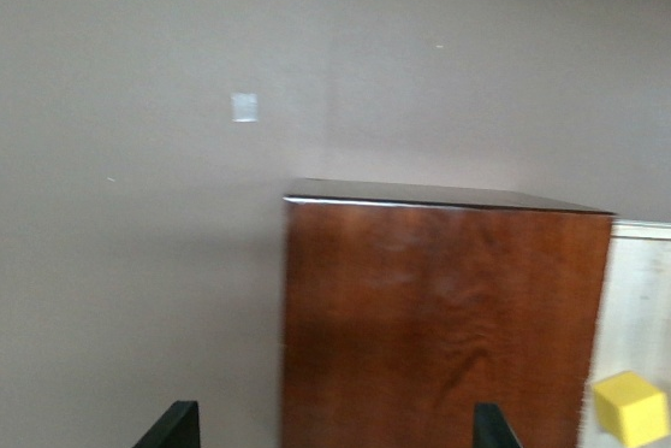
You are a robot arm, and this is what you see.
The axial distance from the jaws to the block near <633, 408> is 28 centimetres.
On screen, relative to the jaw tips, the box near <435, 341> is higher.
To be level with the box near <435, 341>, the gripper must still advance 20 centimetres.
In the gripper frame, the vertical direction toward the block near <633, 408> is down.
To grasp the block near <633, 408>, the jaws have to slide right.
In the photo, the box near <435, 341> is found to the right of the gripper.
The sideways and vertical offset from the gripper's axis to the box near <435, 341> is 6 centimetres to the right and 4 centimetres down.
